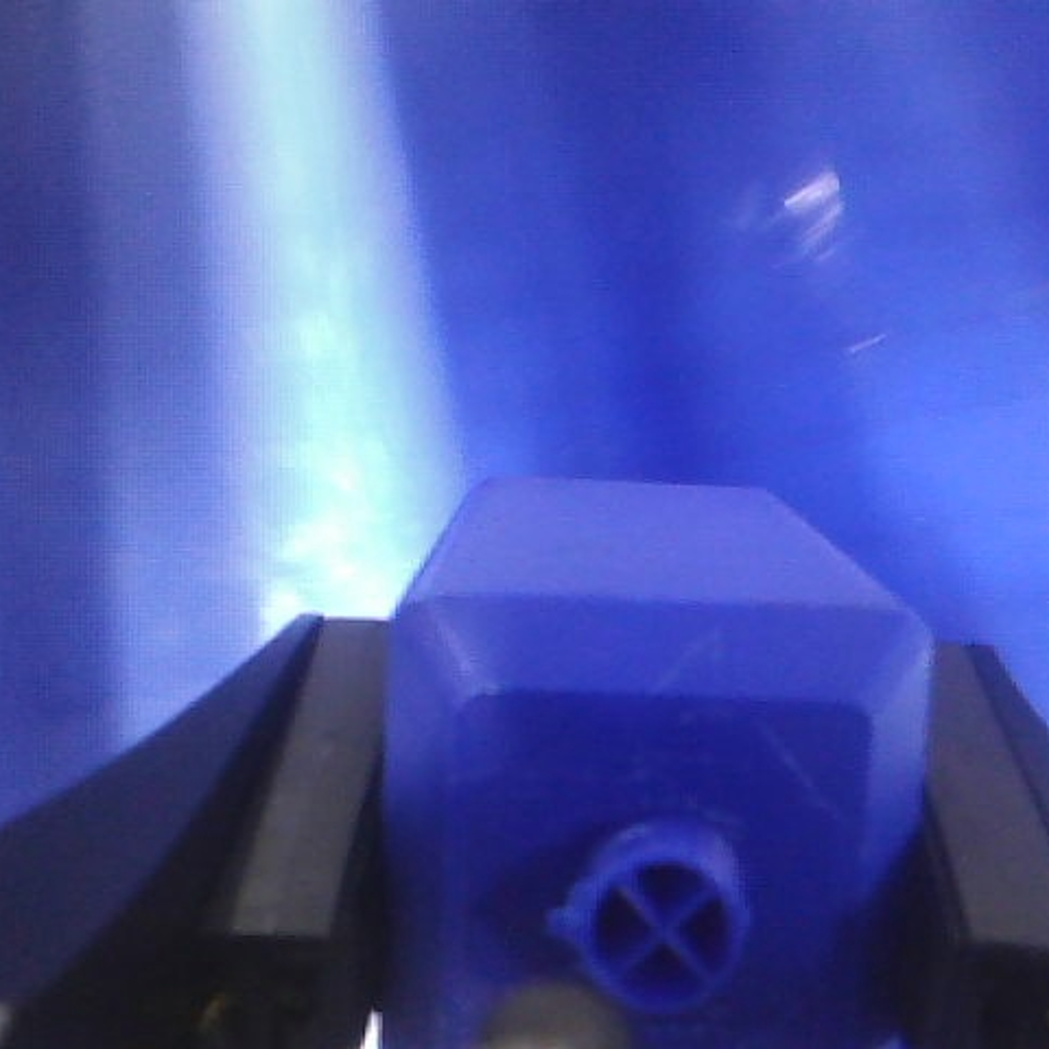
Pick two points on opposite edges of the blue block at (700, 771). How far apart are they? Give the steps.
True size ≈ 4.1 cm
Opposite edges: (388, 761), (921, 779)
Size in pixels = √((921 − 388)² + (779 − 761)²) = 533 px
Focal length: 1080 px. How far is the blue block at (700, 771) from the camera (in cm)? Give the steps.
Depth = focal length × true size / size in pixels = 1080 × 4.1 / 533 = 8.3 cm
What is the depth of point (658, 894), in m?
0.08
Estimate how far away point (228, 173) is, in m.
0.31
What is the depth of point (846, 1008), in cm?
8.4
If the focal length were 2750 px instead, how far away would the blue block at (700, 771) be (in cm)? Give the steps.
Depth = focal length × true size / size in pixels = 2750 × 4.1 / 533 = 21.2 cm
